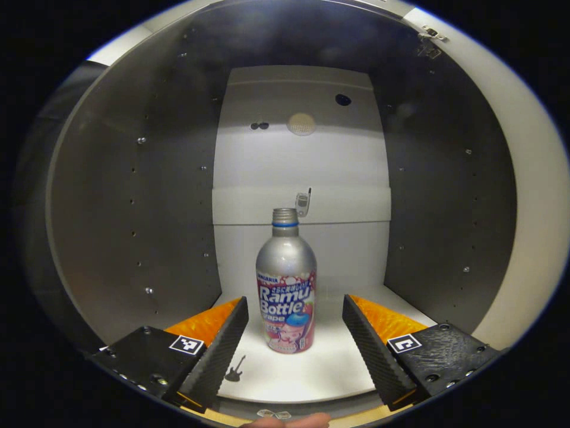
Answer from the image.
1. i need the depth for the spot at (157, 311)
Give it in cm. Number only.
13.7
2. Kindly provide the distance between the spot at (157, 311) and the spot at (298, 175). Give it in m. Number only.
0.306
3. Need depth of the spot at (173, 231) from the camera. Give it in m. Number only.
0.200
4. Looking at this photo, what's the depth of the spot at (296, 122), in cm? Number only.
32.3
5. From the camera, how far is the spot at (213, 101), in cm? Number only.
28.0
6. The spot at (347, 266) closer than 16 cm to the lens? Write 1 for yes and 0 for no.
0
